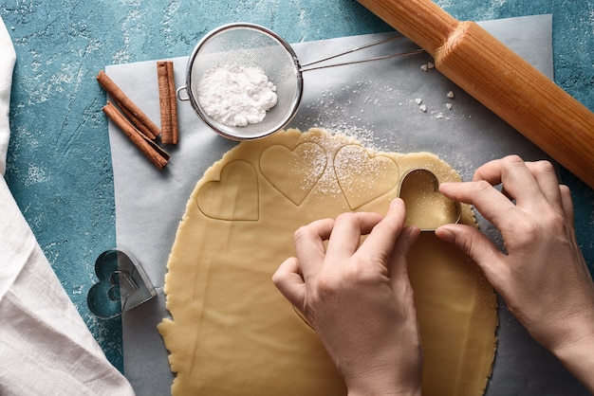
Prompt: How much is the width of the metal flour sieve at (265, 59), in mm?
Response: That'd be about 116 mm.

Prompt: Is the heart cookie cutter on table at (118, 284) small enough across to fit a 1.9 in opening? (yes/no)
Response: no

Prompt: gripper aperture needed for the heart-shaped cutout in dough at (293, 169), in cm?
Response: About 6.7 cm.

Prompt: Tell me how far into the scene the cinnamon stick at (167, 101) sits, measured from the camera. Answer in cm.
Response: I'd say 81.6 cm.

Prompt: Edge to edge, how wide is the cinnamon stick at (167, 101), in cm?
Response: roughly 1.8 cm

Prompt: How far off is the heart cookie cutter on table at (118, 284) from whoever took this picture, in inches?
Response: I'd estimate 32.1 in.

